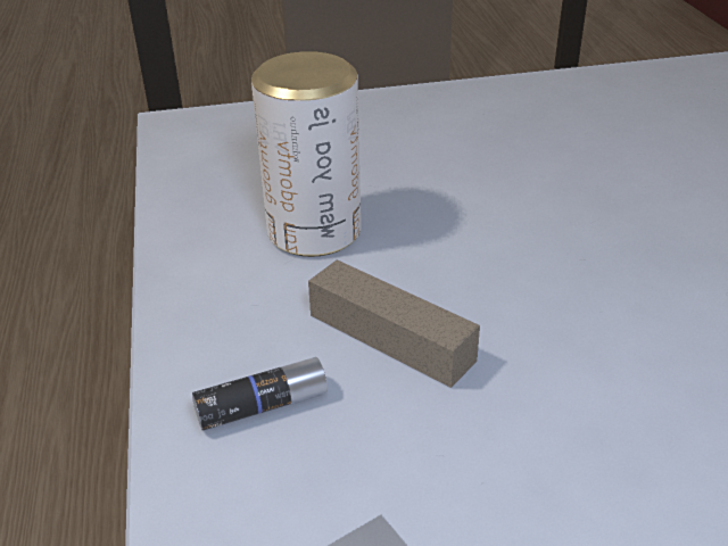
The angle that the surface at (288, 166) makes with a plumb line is 0 deg.
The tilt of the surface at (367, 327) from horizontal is 90 deg.
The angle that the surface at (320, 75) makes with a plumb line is 90 deg.
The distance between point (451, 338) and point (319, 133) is 15.1 cm.
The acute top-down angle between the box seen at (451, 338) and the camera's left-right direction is 38 deg.
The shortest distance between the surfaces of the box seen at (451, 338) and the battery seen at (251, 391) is 3.8 cm.
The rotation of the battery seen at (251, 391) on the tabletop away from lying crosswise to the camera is 22 deg.
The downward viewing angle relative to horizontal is 37 deg.
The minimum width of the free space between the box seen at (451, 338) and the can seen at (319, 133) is 4.0 cm.
